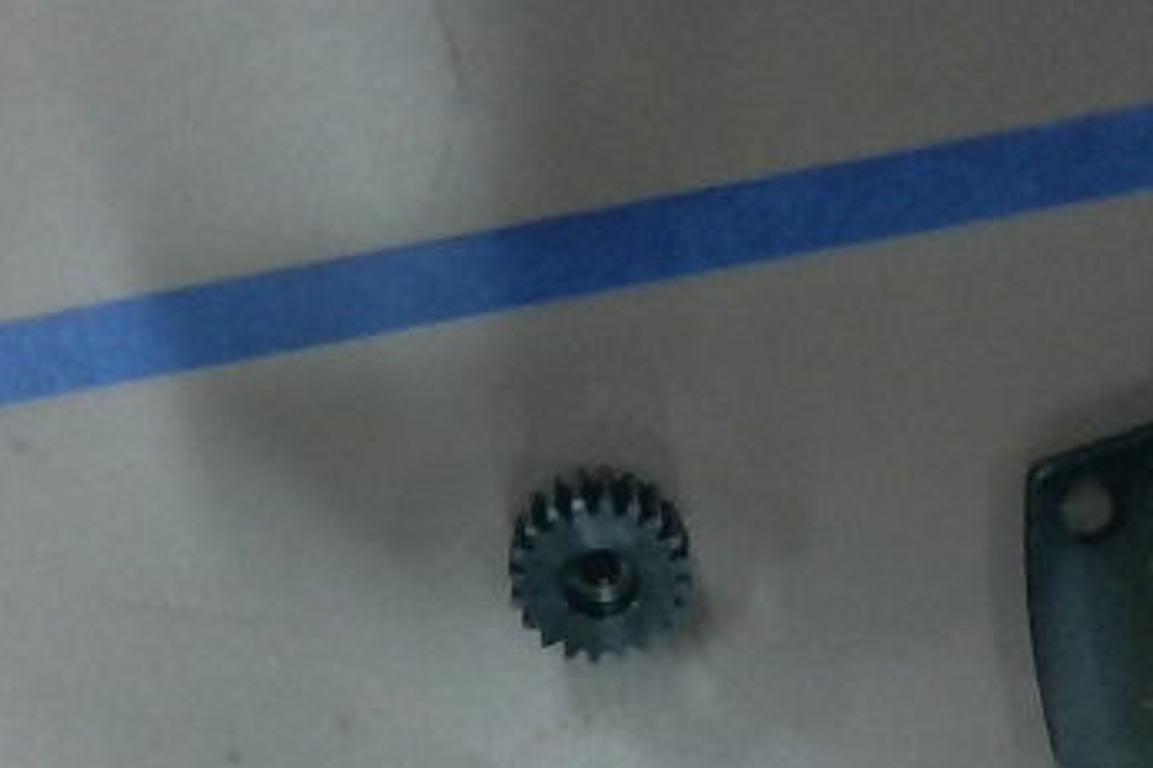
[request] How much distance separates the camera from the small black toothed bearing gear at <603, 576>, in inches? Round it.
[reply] ~7 in.
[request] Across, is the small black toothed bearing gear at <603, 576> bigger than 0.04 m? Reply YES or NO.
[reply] NO.
